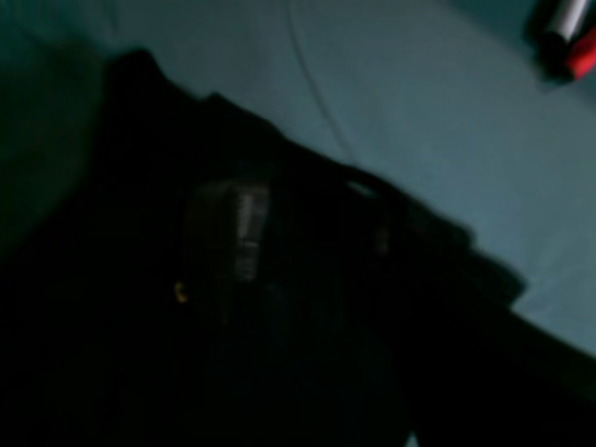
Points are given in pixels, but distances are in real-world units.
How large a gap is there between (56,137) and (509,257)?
31.2 cm

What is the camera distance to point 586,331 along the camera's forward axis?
0.262 meters

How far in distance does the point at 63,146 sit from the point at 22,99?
1.41 inches

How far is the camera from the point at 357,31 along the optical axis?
0.225 m

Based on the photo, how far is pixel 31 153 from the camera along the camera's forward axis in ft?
0.651

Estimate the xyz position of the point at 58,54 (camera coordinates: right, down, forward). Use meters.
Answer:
(-0.144, -0.101, 0.198)

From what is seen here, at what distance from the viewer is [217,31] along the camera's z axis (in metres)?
0.212

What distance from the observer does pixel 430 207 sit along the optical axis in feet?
0.789

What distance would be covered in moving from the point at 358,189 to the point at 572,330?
198 mm

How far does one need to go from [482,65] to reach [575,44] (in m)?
0.069

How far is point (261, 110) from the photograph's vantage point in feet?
0.718

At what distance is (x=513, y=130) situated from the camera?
0.805 feet

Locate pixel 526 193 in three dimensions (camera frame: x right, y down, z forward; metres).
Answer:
(0.163, -0.022, 0.250)

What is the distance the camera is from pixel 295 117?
223mm

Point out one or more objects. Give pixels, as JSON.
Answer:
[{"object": "small grey tag", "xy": [243, 230]}]
